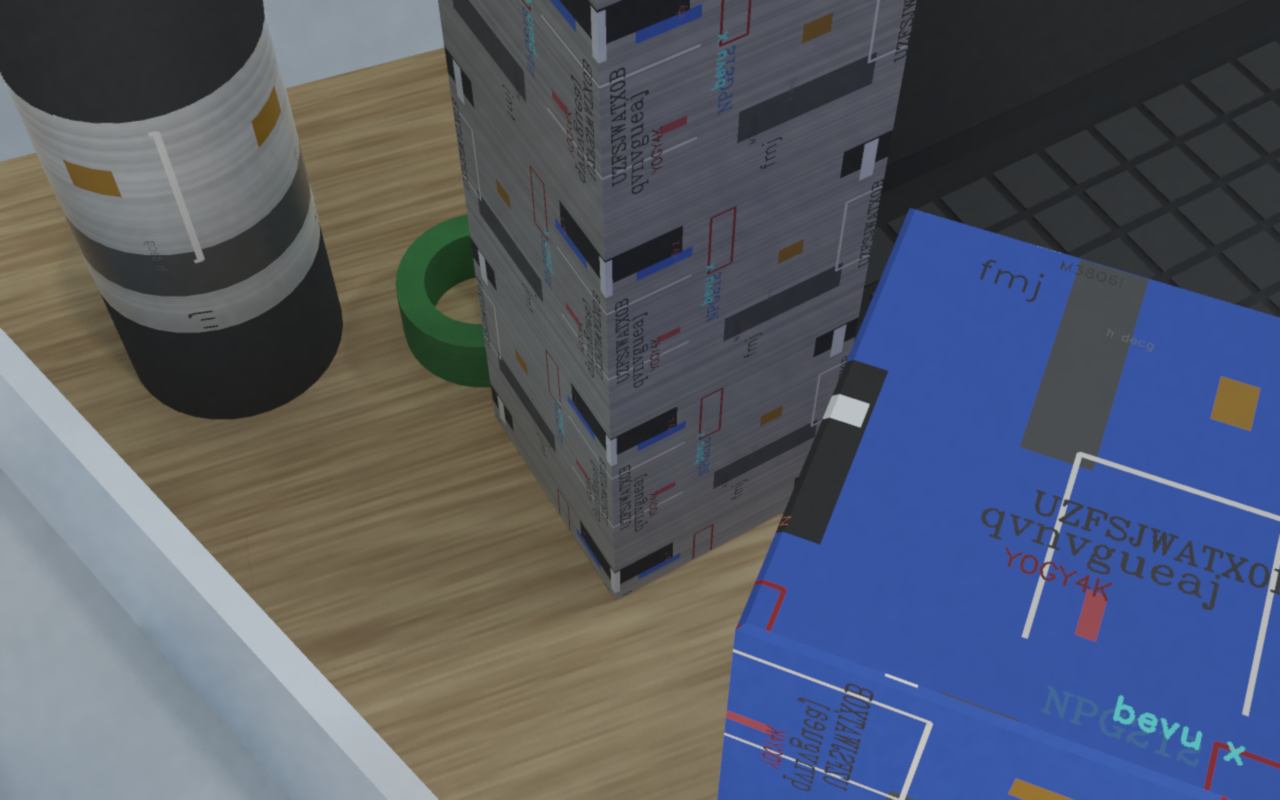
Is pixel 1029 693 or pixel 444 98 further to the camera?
pixel 444 98

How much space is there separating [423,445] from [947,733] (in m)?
0.288

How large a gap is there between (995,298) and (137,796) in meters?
0.269

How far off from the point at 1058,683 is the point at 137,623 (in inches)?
11.60

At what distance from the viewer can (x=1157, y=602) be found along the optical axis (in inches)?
6.41

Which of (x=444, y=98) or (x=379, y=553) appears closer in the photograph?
(x=379, y=553)

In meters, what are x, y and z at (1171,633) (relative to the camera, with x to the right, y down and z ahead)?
(0.053, 0.023, 0.161)

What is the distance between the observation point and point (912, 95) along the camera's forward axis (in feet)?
1.491

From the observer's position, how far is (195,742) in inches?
15.08

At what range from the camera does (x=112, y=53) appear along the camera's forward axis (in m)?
0.328

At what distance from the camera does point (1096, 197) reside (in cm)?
46.7

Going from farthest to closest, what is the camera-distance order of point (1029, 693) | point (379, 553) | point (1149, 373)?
point (379, 553) → point (1149, 373) → point (1029, 693)

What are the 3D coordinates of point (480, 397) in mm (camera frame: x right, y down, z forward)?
(-44, -1, 443)

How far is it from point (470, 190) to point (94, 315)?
158 mm

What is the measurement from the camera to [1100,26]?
477 mm

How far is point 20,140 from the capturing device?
141.9cm

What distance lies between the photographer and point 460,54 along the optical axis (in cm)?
31.9

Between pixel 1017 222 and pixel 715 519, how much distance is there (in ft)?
0.446

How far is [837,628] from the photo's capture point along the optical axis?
0.529ft

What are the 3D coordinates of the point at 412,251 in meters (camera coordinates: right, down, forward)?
(-0.064, -0.042, 0.448)

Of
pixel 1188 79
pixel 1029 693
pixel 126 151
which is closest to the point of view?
pixel 1029 693

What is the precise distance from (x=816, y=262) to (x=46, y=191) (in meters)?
0.267
